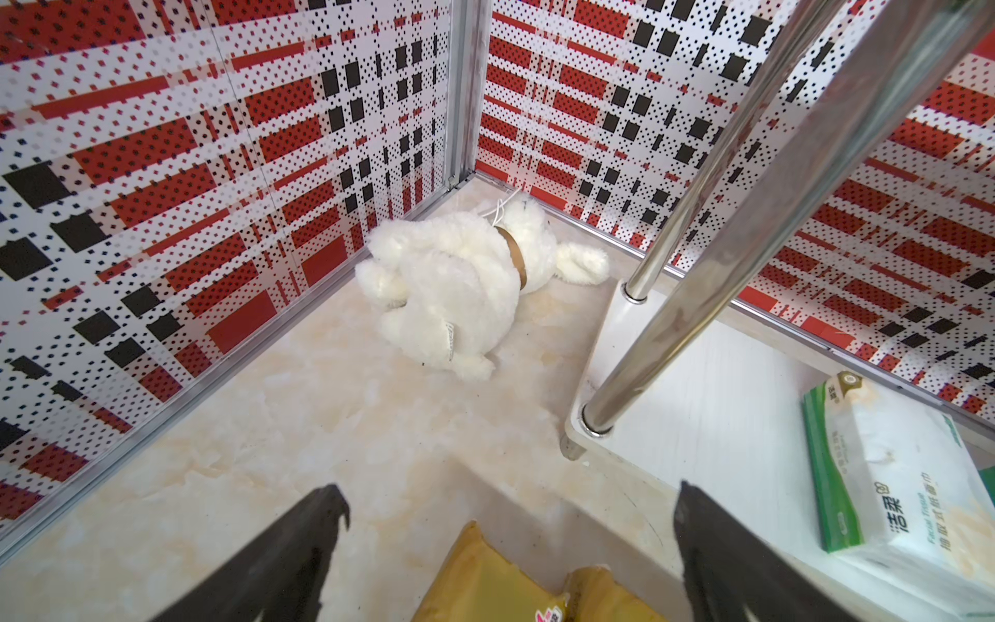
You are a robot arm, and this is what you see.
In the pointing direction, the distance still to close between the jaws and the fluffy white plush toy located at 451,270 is twenty-two centimetres.
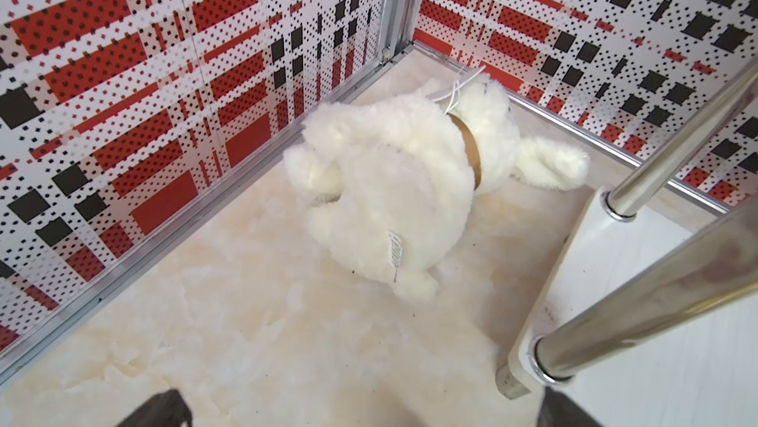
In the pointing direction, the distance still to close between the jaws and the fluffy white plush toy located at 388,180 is seventeen centimetres.
